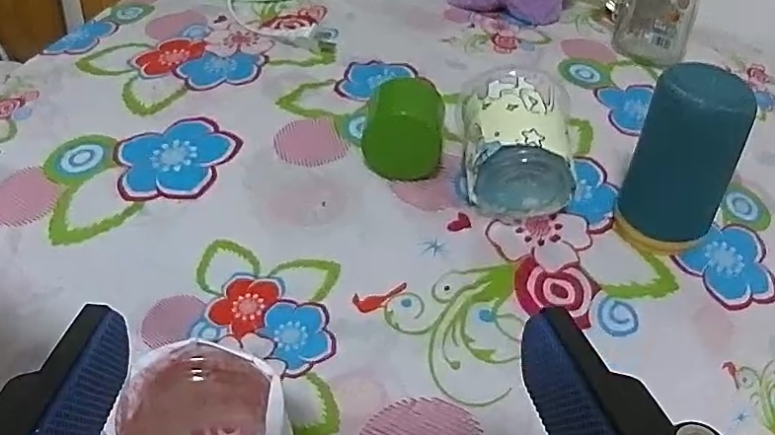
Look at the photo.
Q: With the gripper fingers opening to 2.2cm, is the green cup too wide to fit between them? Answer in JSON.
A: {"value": true}
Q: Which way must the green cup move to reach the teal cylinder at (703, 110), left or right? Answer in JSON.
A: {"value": "right"}
